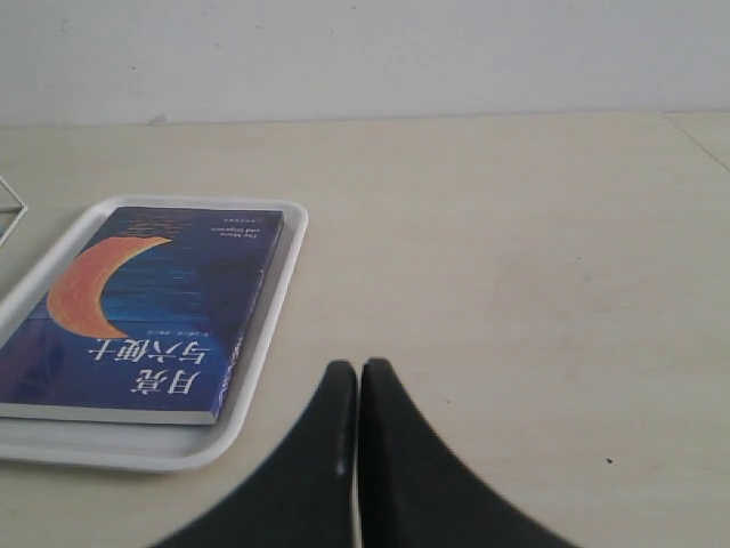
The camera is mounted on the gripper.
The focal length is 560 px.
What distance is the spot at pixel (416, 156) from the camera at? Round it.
58 cm

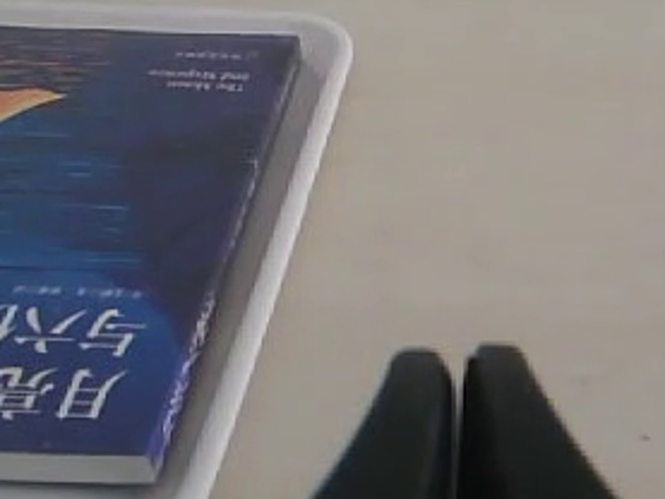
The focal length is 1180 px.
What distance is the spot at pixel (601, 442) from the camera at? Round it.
32 cm

